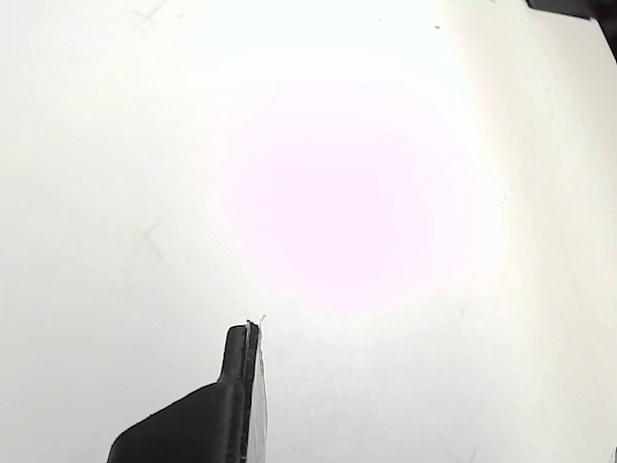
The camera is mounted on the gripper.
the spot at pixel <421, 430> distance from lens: 22.2 centimetres
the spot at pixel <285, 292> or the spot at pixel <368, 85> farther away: The spot at pixel <368, 85>
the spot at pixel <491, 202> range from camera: 26.6 centimetres
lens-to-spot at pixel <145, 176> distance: 24.7 centimetres
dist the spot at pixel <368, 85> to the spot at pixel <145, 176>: 10.3 centimetres
